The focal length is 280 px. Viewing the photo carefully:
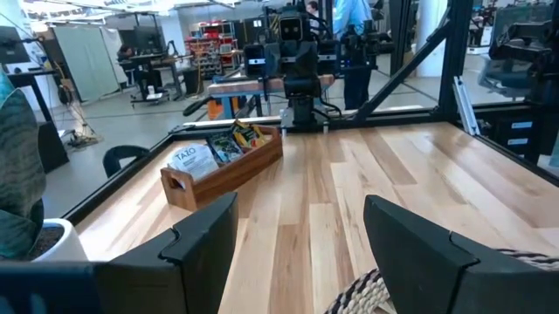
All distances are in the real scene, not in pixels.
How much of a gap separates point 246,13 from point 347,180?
436.4cm

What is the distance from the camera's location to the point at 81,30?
354.0 centimetres

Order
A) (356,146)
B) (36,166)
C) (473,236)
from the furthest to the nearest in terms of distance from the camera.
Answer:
(356,146) → (473,236) → (36,166)

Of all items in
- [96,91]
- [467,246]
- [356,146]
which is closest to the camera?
[467,246]

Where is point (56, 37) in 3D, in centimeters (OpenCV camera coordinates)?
(-259.8, -140.5, 322.9)

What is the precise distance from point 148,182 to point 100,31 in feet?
14.08

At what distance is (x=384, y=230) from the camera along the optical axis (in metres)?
0.09

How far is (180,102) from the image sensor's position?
444.1 centimetres

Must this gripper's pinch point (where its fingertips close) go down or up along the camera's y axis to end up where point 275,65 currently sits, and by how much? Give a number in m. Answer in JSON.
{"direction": "up", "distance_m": 0.200}

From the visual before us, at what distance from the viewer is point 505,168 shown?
448 mm

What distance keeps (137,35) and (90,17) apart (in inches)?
23.53

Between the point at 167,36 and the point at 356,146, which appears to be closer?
the point at 356,146

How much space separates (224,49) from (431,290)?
4.67 metres

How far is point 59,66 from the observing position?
3295 millimetres

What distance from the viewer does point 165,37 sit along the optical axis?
437.3 centimetres

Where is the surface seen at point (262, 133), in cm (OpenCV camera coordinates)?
(-4.2, -5.7, 62.8)

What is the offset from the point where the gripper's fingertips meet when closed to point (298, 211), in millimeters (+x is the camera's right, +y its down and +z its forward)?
(14, 56, 299)

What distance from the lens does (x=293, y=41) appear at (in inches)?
21.85

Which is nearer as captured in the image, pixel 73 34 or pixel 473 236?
pixel 473 236

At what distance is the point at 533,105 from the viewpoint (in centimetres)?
69.7

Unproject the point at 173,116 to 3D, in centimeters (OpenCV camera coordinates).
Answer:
(-145.8, -58.2, 381.2)

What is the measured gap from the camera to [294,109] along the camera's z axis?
2.407 feet

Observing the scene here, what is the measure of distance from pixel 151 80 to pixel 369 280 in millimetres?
4864

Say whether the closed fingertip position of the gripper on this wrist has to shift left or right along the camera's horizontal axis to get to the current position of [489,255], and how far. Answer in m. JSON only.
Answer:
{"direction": "right", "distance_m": 0.037}

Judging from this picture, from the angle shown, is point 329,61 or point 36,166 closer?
point 36,166

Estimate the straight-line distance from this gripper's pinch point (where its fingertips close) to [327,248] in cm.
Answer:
24.5

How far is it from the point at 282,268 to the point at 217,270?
9.89 inches
